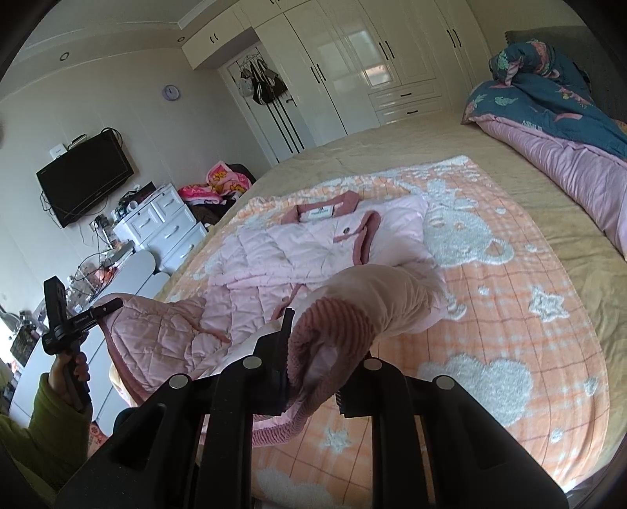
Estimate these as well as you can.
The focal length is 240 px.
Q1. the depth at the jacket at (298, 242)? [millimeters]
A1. 494 millimeters

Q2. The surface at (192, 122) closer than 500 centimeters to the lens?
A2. yes

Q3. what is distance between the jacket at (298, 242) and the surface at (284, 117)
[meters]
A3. 3.167 meters

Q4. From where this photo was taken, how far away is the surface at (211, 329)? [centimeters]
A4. 43.0 centimeters

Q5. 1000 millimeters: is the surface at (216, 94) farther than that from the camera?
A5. yes

